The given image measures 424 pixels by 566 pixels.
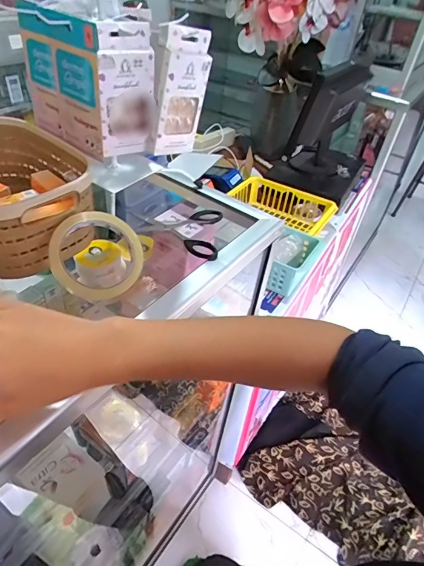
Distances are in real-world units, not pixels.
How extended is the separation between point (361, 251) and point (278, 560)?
145.6 cm

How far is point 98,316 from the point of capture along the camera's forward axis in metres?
0.64

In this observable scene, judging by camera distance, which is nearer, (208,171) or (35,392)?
(35,392)

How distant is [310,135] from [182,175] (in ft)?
1.68

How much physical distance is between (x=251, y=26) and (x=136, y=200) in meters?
0.67

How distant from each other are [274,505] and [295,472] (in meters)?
0.13

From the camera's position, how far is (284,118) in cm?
124.2

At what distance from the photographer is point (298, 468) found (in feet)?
4.32

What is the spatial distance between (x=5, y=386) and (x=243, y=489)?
1.19m

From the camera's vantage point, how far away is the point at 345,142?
223.9 centimetres

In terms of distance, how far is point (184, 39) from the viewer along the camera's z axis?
437mm

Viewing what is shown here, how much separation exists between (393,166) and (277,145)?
1469 millimetres

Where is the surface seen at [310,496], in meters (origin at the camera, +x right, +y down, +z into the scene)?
(0.325, 0.705, 1.259)

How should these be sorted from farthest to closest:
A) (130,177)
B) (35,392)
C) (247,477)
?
(247,477) > (130,177) > (35,392)

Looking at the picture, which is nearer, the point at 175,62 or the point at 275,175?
the point at 175,62

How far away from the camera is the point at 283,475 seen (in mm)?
1284

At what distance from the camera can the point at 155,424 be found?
1315 mm

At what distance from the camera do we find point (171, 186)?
63.0 cm

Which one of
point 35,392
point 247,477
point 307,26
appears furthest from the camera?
point 247,477

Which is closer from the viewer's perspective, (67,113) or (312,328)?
(312,328)

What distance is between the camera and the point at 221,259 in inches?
19.36

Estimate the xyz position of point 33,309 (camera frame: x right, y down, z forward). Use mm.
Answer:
(-130, 20, 277)

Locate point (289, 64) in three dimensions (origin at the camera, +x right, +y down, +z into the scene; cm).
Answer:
(22.9, -64.8, 113.1)
